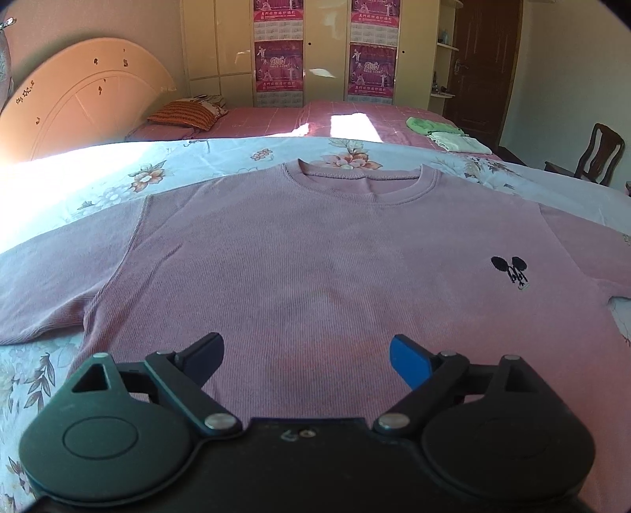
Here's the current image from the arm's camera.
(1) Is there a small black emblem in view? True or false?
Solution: True.
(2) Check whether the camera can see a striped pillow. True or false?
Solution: True.
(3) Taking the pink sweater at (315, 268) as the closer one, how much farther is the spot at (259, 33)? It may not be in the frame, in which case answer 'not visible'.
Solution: 1482 mm more distance.
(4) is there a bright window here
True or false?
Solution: False.
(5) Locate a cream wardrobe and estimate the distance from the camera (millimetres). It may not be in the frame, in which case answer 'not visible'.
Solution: (327, 51), 1843 mm
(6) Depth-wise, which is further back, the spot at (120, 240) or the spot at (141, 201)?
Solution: Farther: the spot at (141, 201)
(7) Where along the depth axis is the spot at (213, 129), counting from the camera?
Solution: Around 1452 mm.
